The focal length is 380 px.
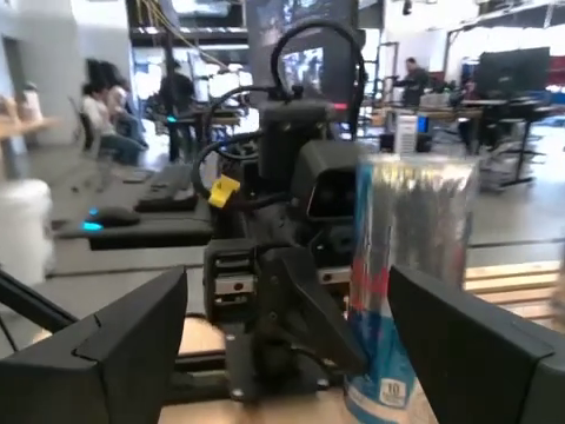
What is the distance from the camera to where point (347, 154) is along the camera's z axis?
0.259 metres

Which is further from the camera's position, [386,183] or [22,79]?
[22,79]

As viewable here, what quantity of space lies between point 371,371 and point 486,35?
542.5 cm

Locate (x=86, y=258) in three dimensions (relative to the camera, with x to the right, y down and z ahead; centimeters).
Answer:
(-140.7, 33.4, 262.7)

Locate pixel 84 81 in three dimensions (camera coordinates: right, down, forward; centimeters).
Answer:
(-228.0, -149.6, 420.7)

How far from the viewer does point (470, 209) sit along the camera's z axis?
0.172 metres

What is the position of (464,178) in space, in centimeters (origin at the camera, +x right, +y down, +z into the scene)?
(7.6, -1.4, 16.6)

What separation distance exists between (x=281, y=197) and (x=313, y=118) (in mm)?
67

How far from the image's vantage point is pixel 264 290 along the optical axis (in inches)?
9.62

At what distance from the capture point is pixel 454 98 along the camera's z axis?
4453mm

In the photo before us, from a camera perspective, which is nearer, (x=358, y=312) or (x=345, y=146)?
(x=358, y=312)

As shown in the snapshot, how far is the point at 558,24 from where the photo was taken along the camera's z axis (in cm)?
434.7

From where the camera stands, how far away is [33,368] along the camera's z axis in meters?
0.043

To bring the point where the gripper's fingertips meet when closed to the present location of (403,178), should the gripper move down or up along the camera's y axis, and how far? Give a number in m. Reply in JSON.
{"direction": "up", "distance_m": 0.034}

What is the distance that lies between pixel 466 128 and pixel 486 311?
498.2 cm

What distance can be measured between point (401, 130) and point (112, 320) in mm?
3649

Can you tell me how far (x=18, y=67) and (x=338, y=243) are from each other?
5091 mm

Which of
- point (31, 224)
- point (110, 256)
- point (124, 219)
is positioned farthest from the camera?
point (110, 256)

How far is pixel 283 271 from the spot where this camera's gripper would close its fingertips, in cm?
12.5

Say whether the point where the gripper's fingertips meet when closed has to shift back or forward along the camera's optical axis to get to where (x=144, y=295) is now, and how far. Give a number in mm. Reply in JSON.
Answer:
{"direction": "back", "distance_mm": 27}

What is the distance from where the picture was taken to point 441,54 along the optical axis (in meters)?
4.749

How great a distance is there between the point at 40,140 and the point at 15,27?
4.084 feet

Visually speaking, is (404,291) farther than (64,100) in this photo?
No

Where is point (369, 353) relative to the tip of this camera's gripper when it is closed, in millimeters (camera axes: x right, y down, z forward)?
(39, 49, 77)

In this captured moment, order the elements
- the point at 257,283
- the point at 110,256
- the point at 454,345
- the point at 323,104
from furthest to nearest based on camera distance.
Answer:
the point at 110,256
the point at 323,104
the point at 257,283
the point at 454,345

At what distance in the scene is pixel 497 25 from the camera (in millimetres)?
4542

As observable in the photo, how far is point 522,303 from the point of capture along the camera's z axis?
39.3 centimetres
